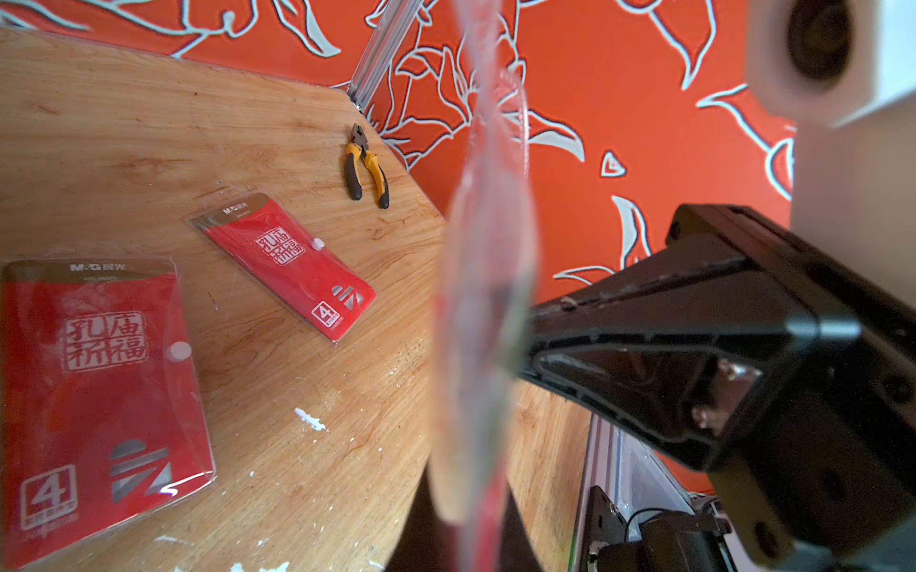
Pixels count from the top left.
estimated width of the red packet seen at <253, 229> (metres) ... 0.072
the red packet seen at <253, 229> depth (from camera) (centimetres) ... 31.6
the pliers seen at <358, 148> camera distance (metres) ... 0.491
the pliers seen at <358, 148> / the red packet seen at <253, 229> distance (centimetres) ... 23.0
